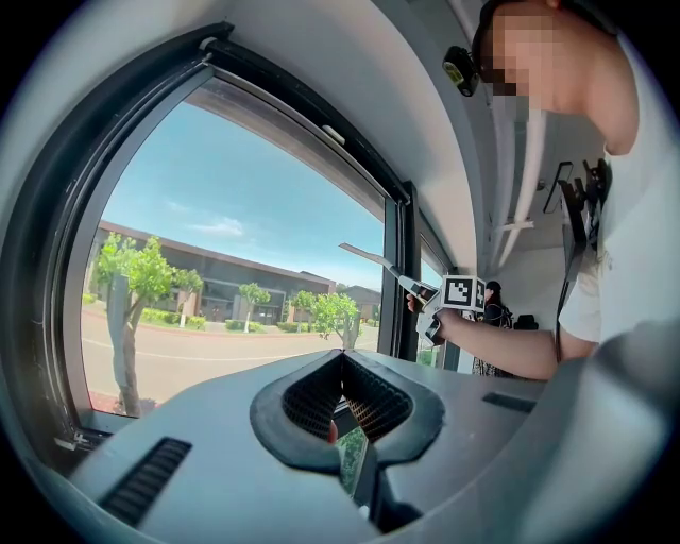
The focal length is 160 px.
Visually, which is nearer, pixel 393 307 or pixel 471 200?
pixel 393 307

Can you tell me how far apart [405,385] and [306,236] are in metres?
0.39

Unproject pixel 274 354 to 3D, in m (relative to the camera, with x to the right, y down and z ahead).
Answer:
(-0.153, 0.190, 0.328)

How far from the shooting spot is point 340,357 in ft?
0.33

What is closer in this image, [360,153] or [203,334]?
[203,334]

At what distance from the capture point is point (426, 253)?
3.690ft

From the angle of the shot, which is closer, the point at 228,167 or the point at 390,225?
the point at 228,167

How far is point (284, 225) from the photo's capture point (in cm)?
36.3

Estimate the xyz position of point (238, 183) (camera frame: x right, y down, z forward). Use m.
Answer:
(-0.221, -0.189, 0.284)

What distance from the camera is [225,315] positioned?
266 millimetres

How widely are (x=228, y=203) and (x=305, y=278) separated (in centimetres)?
24.4

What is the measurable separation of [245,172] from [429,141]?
623mm

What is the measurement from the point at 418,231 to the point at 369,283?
32.5 cm

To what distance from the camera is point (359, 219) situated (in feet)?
1.87

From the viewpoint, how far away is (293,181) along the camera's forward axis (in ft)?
1.26

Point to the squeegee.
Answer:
[372, 258]

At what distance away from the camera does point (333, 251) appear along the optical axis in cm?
47.0

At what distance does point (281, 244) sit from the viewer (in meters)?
0.36
